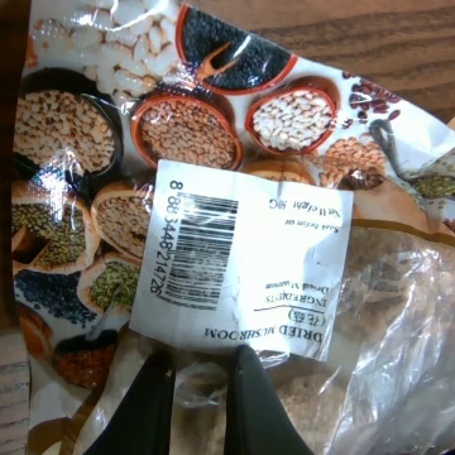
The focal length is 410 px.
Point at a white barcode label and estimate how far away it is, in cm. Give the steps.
Position in the image: (248, 233)
Opposite edges: (146, 249), (339, 283)
Span in the image = sqrt((339 - 146)^2 + (283 - 249)^2) = 196 px
True span ≈ 4.4 cm
Distance from the camera = focal length * true span / span in the image = 410 * 4.4 / 196 = 9.2 cm
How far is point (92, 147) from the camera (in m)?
0.081
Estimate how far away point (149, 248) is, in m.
0.085
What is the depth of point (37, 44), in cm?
7.3
